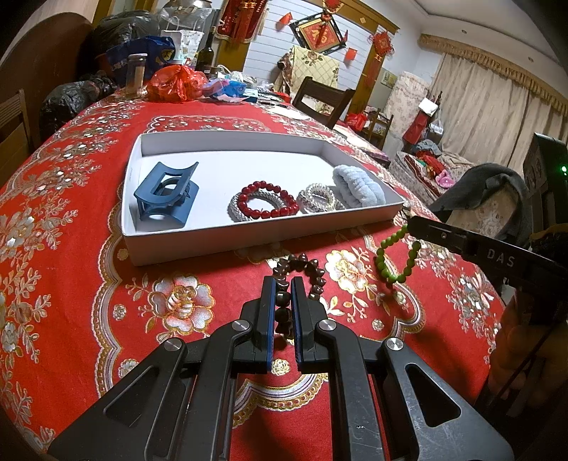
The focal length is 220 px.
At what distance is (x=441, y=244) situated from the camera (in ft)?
0.468

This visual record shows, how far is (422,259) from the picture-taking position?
9.86 inches

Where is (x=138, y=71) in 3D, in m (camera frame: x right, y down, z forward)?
(-0.511, -0.580, 0.497)

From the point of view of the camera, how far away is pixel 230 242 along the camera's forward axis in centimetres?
17.0

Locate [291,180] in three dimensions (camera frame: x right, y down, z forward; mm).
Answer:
(15, -73, 300)

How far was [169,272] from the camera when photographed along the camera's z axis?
0.488 feet

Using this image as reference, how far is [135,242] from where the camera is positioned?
125mm

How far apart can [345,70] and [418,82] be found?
1.243m

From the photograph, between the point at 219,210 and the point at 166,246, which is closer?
the point at 166,246

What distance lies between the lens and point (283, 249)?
0.199 m

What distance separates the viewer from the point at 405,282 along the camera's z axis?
0.682ft

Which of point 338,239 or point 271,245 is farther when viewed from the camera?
point 338,239

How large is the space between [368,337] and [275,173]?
0.784ft

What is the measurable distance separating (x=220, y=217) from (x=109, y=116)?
1.705 feet

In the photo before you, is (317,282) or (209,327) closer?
(209,327)

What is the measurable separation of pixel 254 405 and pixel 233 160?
0.296 m

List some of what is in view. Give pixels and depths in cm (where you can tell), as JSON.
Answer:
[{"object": "clear coil tie", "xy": [316, 199]}, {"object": "pale fluffy scrunchie", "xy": [359, 190], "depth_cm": 27.2}, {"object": "white tray", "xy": [184, 248], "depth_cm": 15.0}, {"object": "green bead bracelet", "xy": [394, 255]}, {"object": "dark brown bead bracelet", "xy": [312, 270]}, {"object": "red bead bracelet", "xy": [267, 202]}]

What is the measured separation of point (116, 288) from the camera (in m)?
0.123
